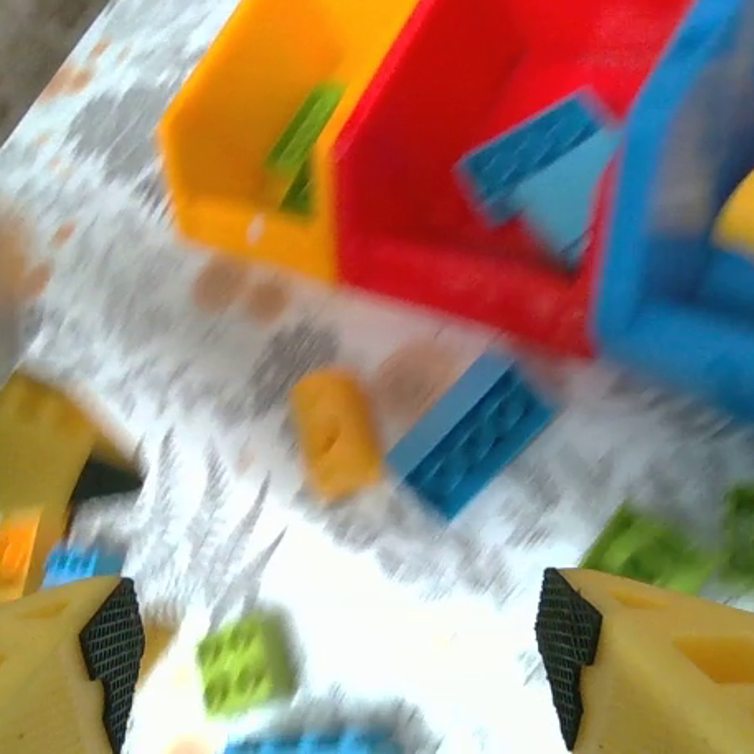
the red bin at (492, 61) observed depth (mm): 329
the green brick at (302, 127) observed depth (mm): 389
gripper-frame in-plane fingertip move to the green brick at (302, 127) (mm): 16 left, 33 up
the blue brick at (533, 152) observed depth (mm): 293
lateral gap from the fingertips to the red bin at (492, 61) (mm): 84 right
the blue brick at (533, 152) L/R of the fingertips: right
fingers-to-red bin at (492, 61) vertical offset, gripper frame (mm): 70 up
